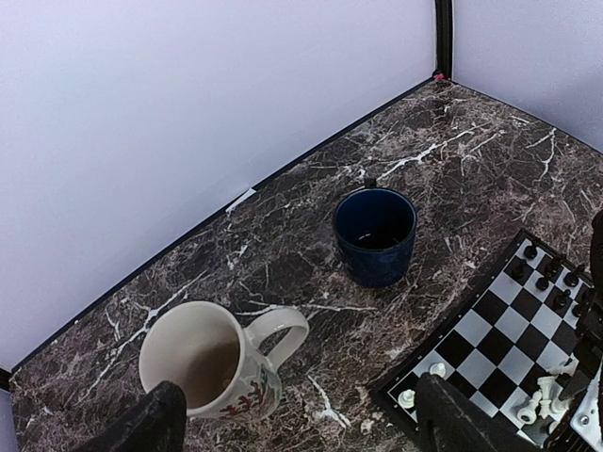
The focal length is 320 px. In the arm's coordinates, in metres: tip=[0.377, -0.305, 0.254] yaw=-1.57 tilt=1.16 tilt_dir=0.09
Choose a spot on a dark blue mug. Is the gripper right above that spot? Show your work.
Dark blue mug: at (375, 218)
Going straight down, the gripper lands at: (350, 441)
Error right in the image ≈ 0.057 m
Error up in the image ≈ 0.239 m
Image right, in the arm's axes = (cos(yaw), sin(yaw)) = (cos(-1.57), sin(-1.57)) = (0.001, -1.000)
Image up, in the arm's axes = (-sin(yaw), cos(yaw)) = (1.000, 0.001)
Move = error right · image right + error up · image up = 0.057 · (0.001, -1.000) + 0.239 · (1.000, 0.001) = (0.239, -0.057) m
New position = tip + move = (0.377, -0.305) + (0.239, -0.057) = (0.616, -0.362) m
Distance to move = √(0.239² + (-0.057)²) = 0.246 m
Lined up (within 0.02 m)? 0.246 ≥ 0.02, so no
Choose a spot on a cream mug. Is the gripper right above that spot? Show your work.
Cream mug: at (198, 348)
Going straight down, the gripper lands at: (350, 441)
Error right in the image ≈ -0.129 m
Error up in the image ≈ 0.082 m
Image right, in the arm's axes = (cos(yaw), sin(yaw)) = (cos(-1.57), sin(-1.57)) = (0.001, -1.000)
Image up, in the arm's axes = (-sin(yaw), cos(yaw)) = (1.000, 0.001)
Move = error right · image right + error up · image up = -0.129 · (0.001, -1.000) + 0.082 · (1.000, 0.001) = (0.082, 0.129) m
New position = tip + move = (0.377, -0.305) + (0.082, 0.129) = (0.459, -0.176) m
Distance to move = √(0.082² + 0.129²) = 0.153 m
Lined up (within 0.02 m)? 0.153 ≥ 0.02, so no
